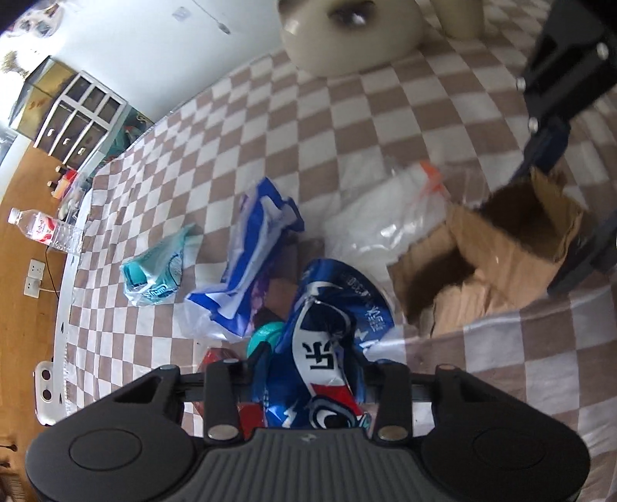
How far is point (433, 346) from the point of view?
164 mm

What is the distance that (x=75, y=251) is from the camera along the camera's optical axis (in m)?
0.484

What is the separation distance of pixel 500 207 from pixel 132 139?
1.257 meters

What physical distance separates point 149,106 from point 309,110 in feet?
3.631

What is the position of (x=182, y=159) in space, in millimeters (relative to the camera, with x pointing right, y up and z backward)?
(-187, 184, -376)

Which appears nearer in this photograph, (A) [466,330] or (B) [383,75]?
(A) [466,330]

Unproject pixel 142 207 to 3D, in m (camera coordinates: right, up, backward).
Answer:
(-0.265, 0.119, -0.398)

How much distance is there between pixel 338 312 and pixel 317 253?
103mm

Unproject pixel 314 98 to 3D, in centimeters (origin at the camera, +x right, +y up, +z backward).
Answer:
(0.7, 20.5, -27.6)

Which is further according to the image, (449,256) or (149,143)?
(149,143)

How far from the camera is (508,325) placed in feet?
0.472

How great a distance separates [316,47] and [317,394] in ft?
1.050

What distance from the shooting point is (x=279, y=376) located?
0.127 meters

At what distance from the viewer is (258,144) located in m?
0.296

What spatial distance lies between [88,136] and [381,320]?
4.068 ft

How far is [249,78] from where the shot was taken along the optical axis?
35.8cm

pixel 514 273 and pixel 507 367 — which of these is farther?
pixel 507 367

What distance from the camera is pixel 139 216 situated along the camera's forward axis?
1.298 feet

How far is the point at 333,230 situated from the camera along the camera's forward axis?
21.8 cm

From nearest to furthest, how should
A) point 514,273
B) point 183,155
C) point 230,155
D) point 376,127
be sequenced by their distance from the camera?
point 514,273 → point 376,127 → point 230,155 → point 183,155

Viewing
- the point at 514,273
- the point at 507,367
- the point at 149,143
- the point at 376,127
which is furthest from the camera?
the point at 149,143

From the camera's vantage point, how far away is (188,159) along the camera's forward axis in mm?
367

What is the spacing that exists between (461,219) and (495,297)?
4.1 cm
